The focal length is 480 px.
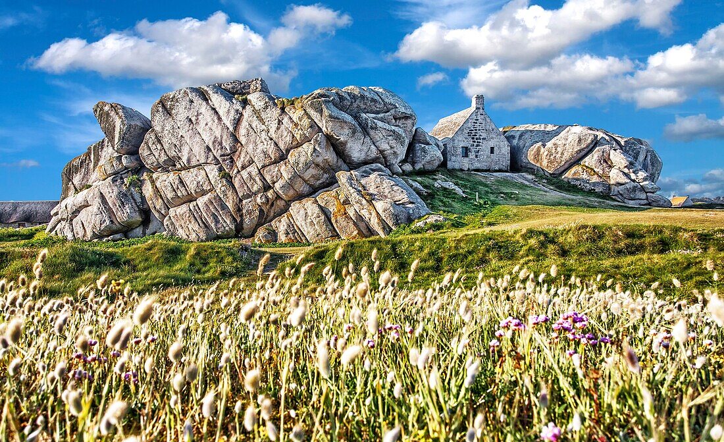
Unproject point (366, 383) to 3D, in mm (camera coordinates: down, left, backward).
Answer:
(1289, -34, -3814)

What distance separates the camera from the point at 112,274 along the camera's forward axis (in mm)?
15625

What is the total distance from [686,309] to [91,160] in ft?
147

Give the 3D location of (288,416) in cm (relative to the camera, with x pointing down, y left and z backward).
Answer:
(152, 57, -371)

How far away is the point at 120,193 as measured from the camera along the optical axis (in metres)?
35.8

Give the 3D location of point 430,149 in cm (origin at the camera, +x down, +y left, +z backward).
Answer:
(-624, -592, -4166)

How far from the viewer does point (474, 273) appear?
1380cm

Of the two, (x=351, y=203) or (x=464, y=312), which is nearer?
(x=464, y=312)

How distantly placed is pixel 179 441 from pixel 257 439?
0.46m

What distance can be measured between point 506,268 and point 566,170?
38.5 m

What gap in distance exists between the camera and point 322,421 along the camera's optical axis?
10.8 feet

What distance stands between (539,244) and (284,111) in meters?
23.5

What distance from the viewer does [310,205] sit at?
3169cm

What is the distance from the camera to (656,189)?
43.3 m

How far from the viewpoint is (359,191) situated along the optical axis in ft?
102

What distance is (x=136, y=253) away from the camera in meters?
18.8

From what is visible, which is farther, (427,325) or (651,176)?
(651,176)

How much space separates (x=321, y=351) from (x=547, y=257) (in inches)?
529

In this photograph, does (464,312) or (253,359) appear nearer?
(464,312)

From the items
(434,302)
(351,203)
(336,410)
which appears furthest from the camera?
(351,203)

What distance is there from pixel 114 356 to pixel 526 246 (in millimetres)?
13206

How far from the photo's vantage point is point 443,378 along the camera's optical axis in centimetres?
360

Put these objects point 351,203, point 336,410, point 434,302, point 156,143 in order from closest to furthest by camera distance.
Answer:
1. point 336,410
2. point 434,302
3. point 351,203
4. point 156,143
